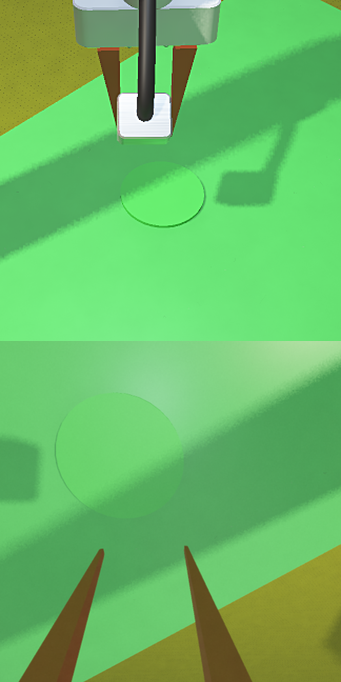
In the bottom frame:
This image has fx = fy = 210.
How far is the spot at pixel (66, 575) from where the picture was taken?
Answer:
About 20.6 cm
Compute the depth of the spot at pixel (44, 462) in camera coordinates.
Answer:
About 14.9 cm
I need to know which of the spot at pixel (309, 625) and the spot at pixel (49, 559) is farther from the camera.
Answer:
The spot at pixel (309, 625)
